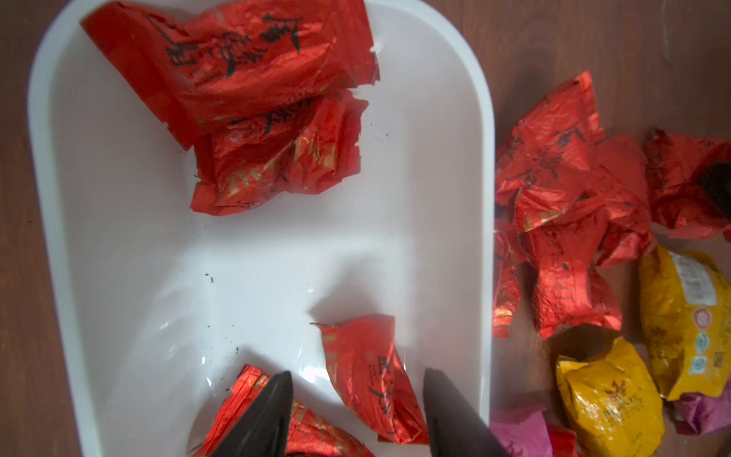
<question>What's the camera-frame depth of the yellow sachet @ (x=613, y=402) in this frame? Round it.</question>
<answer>18 cm</answer>
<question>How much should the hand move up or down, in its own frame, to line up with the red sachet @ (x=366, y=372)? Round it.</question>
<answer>4 cm down</answer>
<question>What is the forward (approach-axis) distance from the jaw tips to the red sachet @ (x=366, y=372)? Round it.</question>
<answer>3 cm</answer>
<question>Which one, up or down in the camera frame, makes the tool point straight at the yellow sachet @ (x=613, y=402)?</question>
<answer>down</answer>
